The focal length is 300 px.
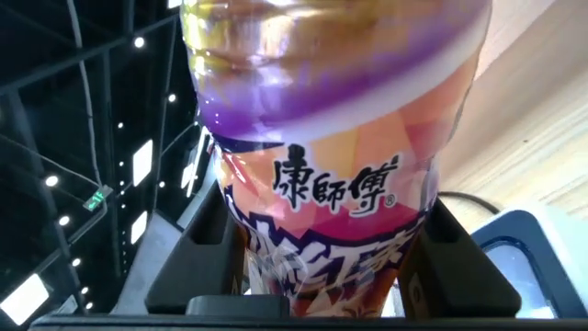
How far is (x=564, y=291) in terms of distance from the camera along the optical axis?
10.4cm

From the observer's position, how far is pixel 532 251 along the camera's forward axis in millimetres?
120

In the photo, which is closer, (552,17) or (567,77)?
(567,77)

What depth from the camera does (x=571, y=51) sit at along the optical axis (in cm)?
26.2

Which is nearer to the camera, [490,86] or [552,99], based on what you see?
[552,99]

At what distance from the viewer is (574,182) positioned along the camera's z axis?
0.202 meters

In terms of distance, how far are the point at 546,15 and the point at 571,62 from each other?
102 mm

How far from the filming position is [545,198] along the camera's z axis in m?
0.218

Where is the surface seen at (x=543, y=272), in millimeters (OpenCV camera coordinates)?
(96, 41, 112)

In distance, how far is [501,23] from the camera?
341mm

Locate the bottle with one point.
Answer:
(335, 157)

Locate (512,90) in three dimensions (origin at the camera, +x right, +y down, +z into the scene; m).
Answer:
(0.232, -0.078, 0.312)

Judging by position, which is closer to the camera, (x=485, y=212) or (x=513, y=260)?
(x=513, y=260)

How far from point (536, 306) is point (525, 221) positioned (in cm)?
3.3

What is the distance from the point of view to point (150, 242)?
788 millimetres

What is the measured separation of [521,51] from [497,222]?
0.290 meters

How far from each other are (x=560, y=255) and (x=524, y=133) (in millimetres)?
202

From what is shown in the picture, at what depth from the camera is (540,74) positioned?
28.3cm
